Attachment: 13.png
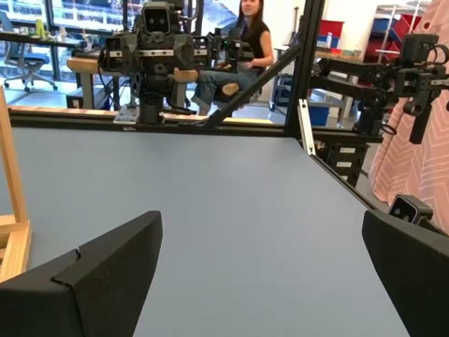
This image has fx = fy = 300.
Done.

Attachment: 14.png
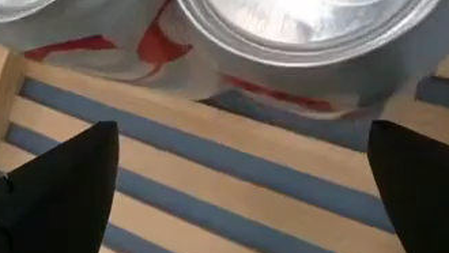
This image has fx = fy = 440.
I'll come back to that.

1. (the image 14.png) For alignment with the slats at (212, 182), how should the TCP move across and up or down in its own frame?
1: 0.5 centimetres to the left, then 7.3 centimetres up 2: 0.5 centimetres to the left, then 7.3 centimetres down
2
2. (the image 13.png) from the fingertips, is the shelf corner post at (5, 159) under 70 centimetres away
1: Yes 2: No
1
